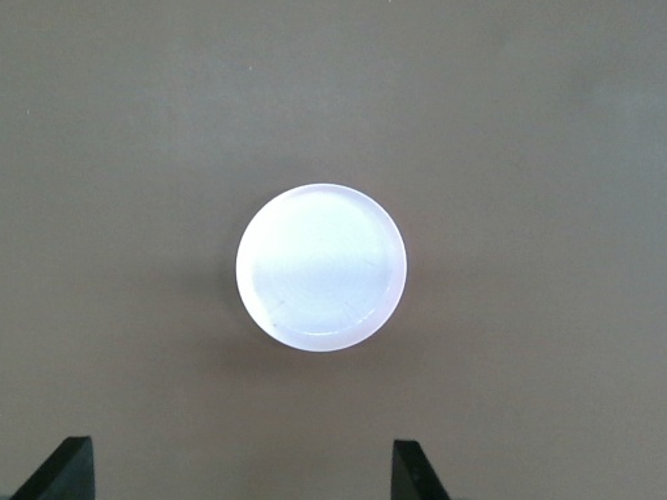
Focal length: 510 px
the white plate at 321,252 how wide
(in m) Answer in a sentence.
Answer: I'd estimate 0.185 metres.
